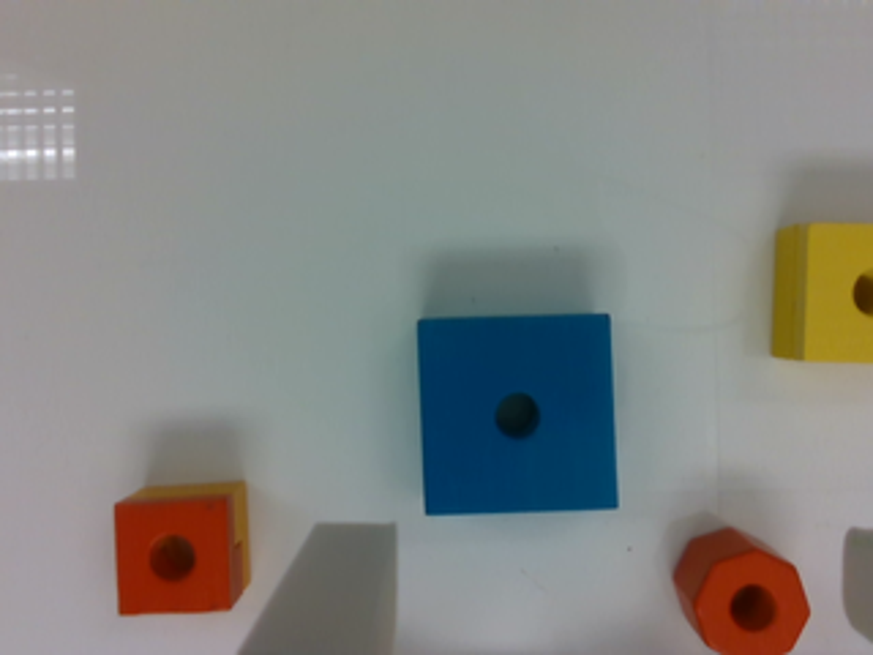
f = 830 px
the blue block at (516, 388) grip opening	68 mm
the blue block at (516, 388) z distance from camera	299 mm
